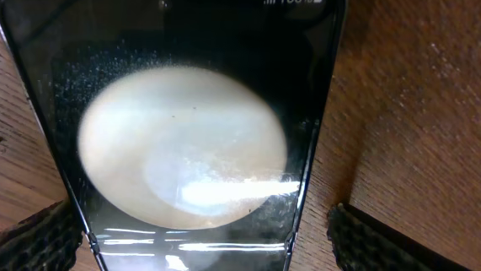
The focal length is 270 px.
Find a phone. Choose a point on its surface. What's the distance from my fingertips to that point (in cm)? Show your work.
Where the fingertips would meet: pixel (209, 216), depth ≈ 9.5 cm
Phone: pixel (243, 23), depth ≈ 5.8 cm
Forward = object depth − fingertip depth = 5.8 − 9.5 = -3.7 cm
Right of the fingertips ≈ 0.8 cm
Down from the fingertips ≈ -5.4 cm
Straight-line distance = √(forward² + right² + down²) = √((-3.7)² + 0.8² + (-5.4)²) = 6.6 cm
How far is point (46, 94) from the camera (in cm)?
6.8
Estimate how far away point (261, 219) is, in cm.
8.7
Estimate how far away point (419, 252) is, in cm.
6.3
